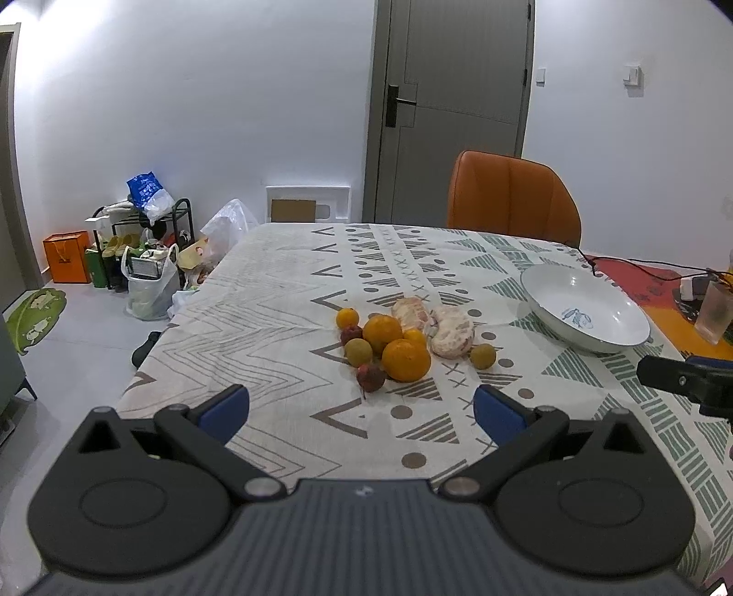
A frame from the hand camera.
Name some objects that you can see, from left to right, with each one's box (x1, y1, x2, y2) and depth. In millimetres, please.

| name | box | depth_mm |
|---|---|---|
| white plastic bag | [121, 244, 180, 320] | 1477 |
| blue plastic package | [127, 171, 163, 210] | 1469 |
| white plastic bag | [143, 189, 175, 224] | 1547 |
| white plastic bag | [167, 289, 197, 319] | 1433 |
| white plastic bag | [201, 199, 259, 263] | 1579 |
| small yellow fruit | [336, 308, 359, 330] | 356 |
| dark red fruit | [340, 326, 362, 346] | 334 |
| small yellow fruit | [345, 338, 373, 368] | 308 |
| dark red fruit | [356, 364, 386, 392] | 281 |
| orange fruit | [362, 315, 403, 355] | 319 |
| orange fruit | [382, 339, 431, 382] | 290 |
| peeled pomelo segment | [391, 297, 430, 333] | 374 |
| orange fruit | [403, 328, 427, 347] | 333 |
| peeled pomelo segment | [430, 306, 474, 359] | 338 |
| brown leather chair | [447, 151, 581, 248] | 871 |
| small yellow fruit | [470, 344, 497, 370] | 316 |
| white bowl | [520, 264, 650, 353] | 429 |

